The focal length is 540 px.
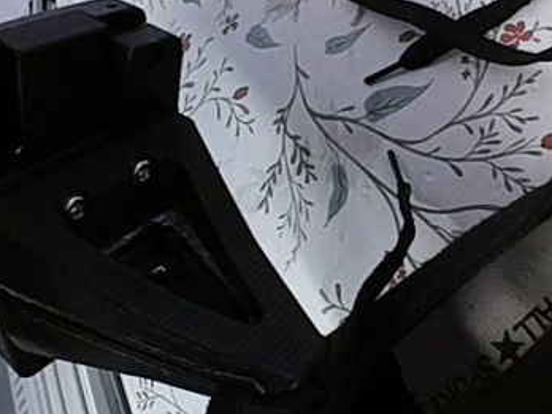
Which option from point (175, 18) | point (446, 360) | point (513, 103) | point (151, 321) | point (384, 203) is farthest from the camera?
point (175, 18)

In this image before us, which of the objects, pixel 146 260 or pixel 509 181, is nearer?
pixel 146 260

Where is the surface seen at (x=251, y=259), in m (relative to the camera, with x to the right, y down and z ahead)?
(-0.006, 0.012, 0.126)

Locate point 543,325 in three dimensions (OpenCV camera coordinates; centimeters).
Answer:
(7.5, 3.4, 13.8)

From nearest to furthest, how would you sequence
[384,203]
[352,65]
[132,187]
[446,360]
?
[132,187], [446,360], [384,203], [352,65]

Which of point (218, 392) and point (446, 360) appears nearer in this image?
point (218, 392)

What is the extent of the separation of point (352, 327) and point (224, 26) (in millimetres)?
231

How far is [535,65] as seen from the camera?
0.575 feet

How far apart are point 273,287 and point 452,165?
3.96 inches

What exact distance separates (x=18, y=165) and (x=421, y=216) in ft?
0.456

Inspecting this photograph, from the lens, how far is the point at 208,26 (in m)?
0.325

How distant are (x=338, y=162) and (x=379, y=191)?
26 millimetres

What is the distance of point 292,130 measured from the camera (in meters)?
0.251

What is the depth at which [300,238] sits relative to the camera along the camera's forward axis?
0.232m

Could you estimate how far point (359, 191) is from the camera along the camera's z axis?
0.217 metres

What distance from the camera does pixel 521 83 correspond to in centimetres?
17.8

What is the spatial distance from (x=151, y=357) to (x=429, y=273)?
7.2 centimetres

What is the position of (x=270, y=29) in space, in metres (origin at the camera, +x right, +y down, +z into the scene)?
(-0.004, -0.096, 0.282)

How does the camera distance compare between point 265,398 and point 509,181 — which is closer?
point 265,398

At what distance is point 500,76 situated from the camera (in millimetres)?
185

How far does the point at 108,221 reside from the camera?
128mm

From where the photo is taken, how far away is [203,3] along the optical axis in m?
0.337

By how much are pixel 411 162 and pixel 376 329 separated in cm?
8.7
